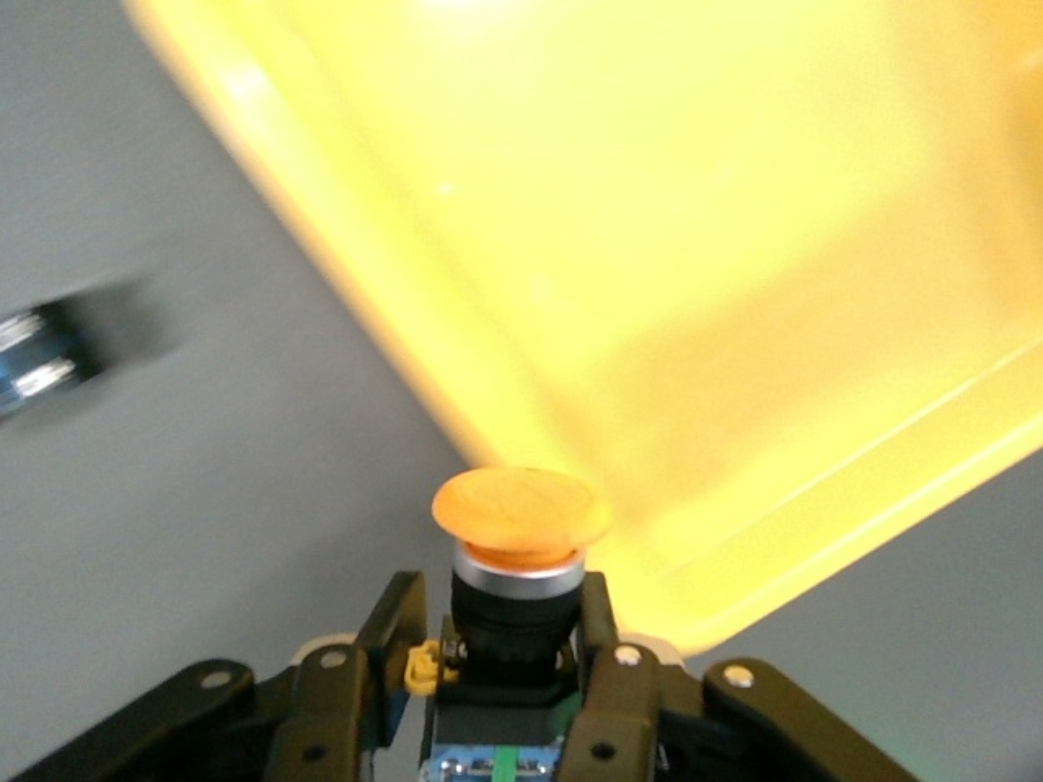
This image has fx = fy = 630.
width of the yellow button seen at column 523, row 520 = 3.6 cm
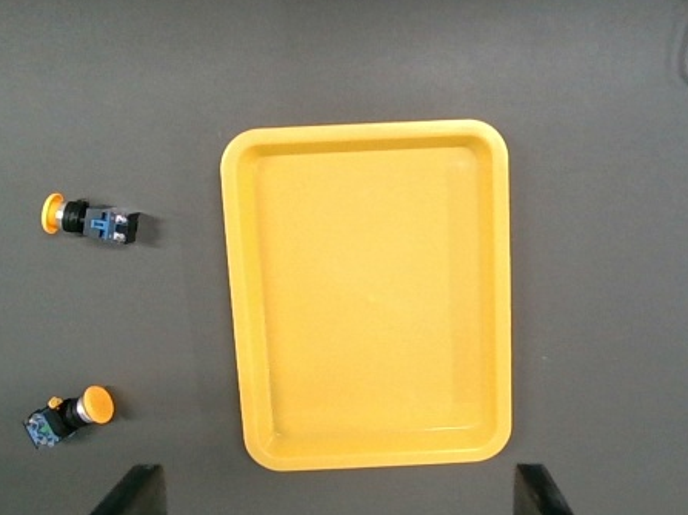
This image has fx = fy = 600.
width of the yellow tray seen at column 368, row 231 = 26.2 cm
